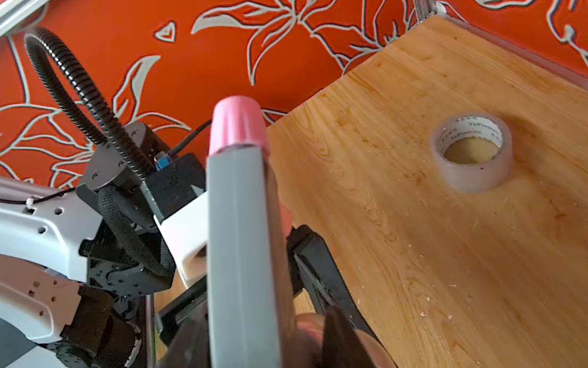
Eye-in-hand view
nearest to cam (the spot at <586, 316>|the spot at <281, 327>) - the spot at <281, 327>
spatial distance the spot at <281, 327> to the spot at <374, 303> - 16.9 in
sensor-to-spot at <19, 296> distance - 16.2 in
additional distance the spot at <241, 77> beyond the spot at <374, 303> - 9.6 in
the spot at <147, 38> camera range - 23.9 in
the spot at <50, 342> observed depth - 18.0 in
